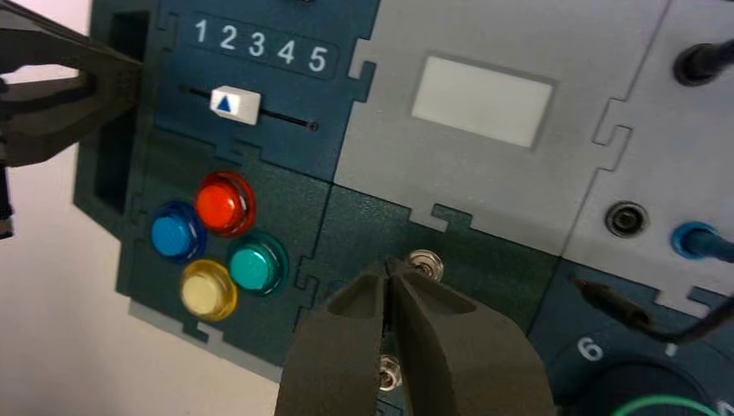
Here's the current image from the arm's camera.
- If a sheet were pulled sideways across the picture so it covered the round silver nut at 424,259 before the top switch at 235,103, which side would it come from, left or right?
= right
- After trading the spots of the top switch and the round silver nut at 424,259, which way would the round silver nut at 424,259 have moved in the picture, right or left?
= left
